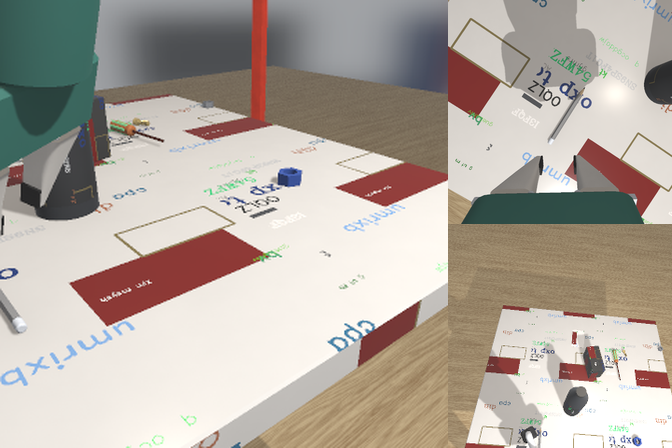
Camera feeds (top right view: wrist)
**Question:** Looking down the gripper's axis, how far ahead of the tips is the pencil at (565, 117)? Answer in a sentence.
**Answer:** The pencil at (565, 117) lies ahead of the gripper tips, along the gripper axis, by 8.4 centimetres.

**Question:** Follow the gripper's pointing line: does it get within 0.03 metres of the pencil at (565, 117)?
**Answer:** yep

